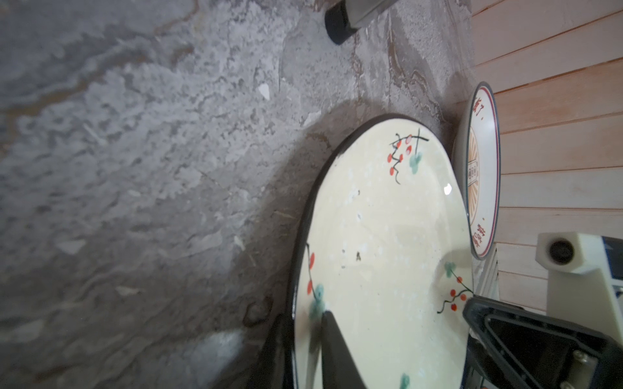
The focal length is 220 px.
Is the point at [409, 353] nearer the camera than the point at [305, 278], or is it the reverse? Reply in plain English.
In the comparison between the point at [409, 353] and the point at [305, 278], the closer to the camera is the point at [305, 278].
what is the distance from camera to the point at [334, 79] minus the distance to the point at [259, 15]
Report lengths in millimetres. Reply in plain English.
The depth offset of the point at [334, 79] relative to the point at [259, 15] is 30 mm.
Please identify which of the point at [364, 143] and the point at [220, 83] is nearest the camera. Reply in plain English.
For the point at [364, 143] versus the point at [220, 83], closer to the camera is the point at [220, 83].
Give me the range from the camera to the point at [186, 276]. Report lengths in millimetres. Reply in plain English.
From the viewpoint of this photo, the point at [186, 276] is 71 mm away.
